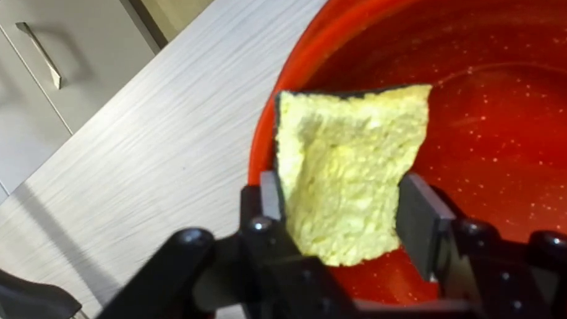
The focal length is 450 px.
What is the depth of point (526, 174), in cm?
17.7
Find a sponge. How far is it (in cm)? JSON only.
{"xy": [354, 142], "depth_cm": 15.5}
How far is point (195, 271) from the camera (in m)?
0.11
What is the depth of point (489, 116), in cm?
17.5
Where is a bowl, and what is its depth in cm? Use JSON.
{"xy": [518, 132], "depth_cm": 17.3}
